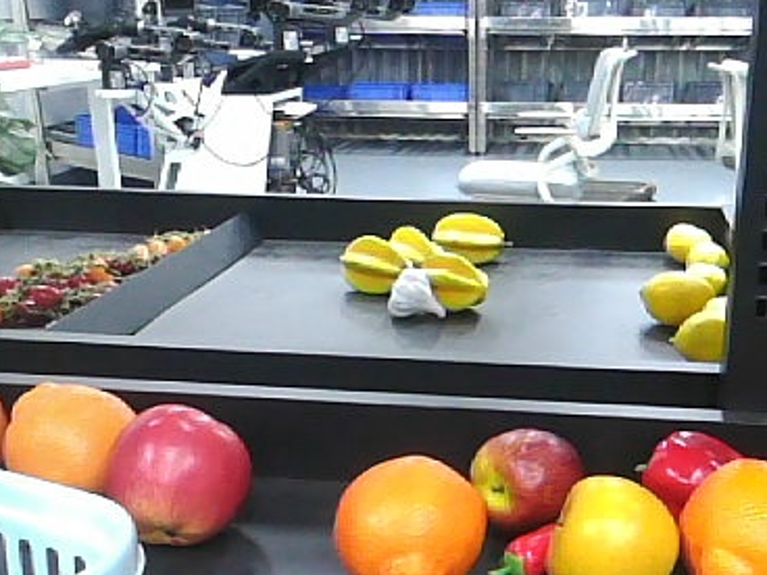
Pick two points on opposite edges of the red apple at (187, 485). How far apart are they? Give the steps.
Physical size ≈ 9.3 cm
Endpoints: (128, 426), (226, 524)
Apparent size = sqrt((226 - 128)^2 + (524 - 426)^2) = 139 px
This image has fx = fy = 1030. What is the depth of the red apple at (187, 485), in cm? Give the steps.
Depth = focal length * physical size / apparent size = 1030 * 9.3 / 139 = 68.9 cm
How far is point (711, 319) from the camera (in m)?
1.029
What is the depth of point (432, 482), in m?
0.621
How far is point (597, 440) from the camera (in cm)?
77.3
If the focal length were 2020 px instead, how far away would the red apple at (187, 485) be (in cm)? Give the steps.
Depth = focal length * physical size / apparent size = 2020 * 9.3 / 139 = 135.2 cm
